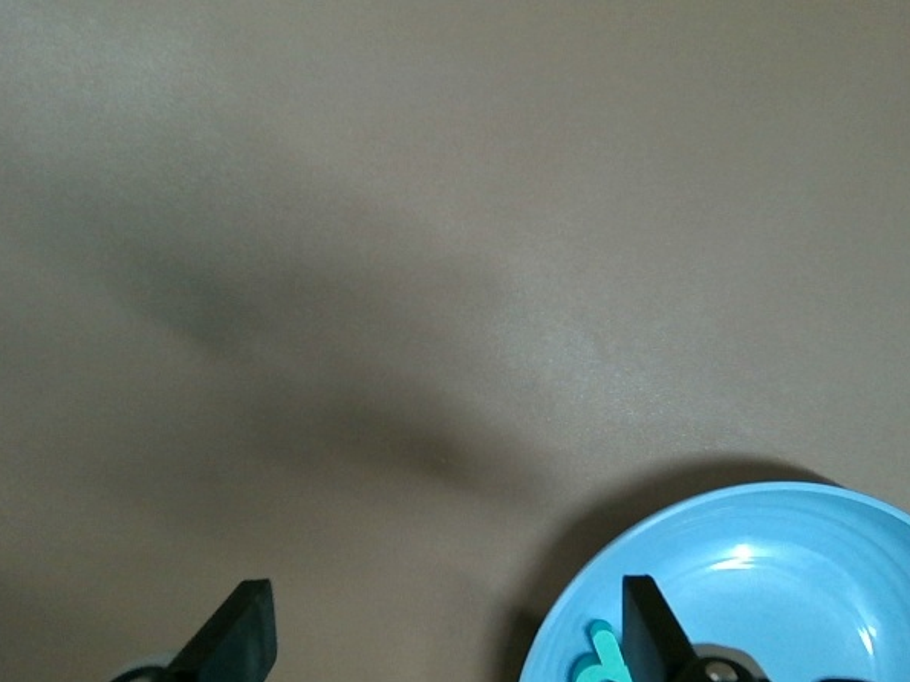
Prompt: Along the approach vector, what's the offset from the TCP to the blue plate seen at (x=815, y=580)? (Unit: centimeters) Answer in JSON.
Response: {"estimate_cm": 6.9}

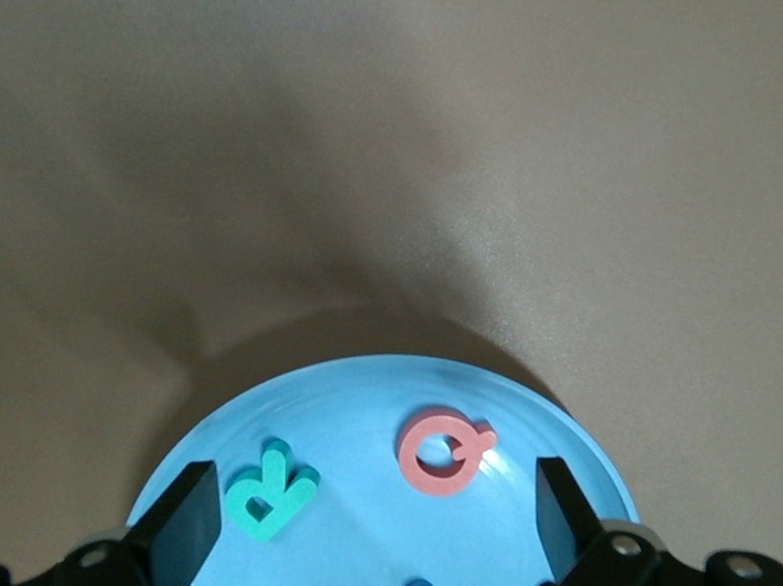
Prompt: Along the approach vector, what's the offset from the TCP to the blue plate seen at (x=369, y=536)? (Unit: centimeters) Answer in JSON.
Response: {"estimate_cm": 4.4}

